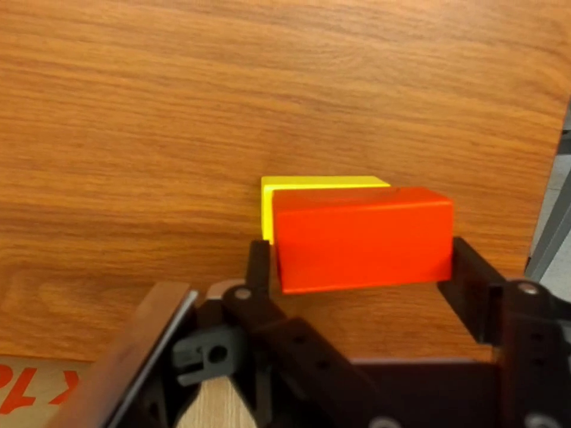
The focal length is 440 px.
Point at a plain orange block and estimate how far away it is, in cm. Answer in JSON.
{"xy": [361, 236], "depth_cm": 15.1}
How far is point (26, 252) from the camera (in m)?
0.23
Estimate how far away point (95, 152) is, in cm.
22.6
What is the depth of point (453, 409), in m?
0.08
